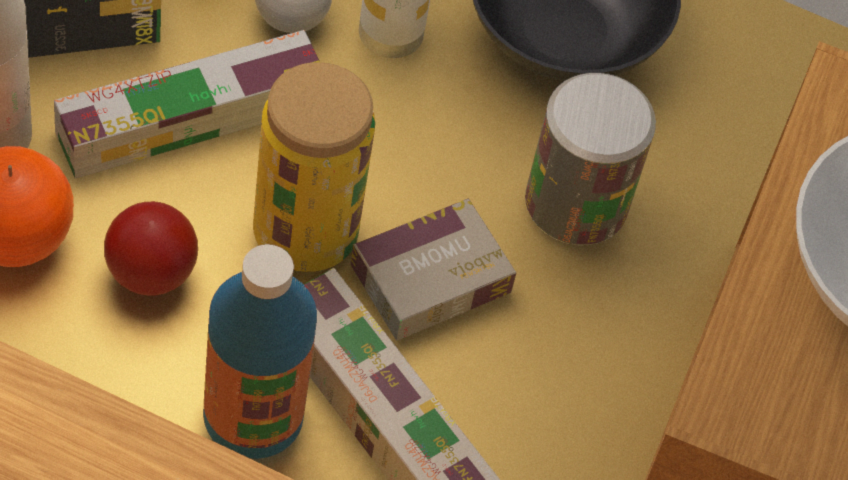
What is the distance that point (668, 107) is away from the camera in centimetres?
172.4

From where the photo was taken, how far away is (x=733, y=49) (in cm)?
176.0

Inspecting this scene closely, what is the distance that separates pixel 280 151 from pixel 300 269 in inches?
4.99

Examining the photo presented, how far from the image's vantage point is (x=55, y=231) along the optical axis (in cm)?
155.4

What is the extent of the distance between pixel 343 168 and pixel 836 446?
1.241 ft

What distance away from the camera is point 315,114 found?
150.0 centimetres

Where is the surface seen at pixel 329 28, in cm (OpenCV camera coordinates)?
(-6.9, -15.5, 172.9)

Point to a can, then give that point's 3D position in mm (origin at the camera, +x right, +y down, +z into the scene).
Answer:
(589, 158), at (110, -54, 1560)

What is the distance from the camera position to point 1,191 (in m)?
1.536

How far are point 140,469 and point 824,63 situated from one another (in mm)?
623

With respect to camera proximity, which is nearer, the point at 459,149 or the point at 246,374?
the point at 246,374

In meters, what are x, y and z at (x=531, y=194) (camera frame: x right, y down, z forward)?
(0.075, -0.032, 1.640)

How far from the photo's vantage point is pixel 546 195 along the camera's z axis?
63.64 inches

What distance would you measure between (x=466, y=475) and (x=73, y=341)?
0.281 metres

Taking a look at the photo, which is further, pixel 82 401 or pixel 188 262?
pixel 188 262

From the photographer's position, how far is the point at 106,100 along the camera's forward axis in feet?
5.330

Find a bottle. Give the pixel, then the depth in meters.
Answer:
(259, 356), 1.424 meters

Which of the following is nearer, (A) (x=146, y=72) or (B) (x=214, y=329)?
(B) (x=214, y=329)

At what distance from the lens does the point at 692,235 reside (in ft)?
5.463
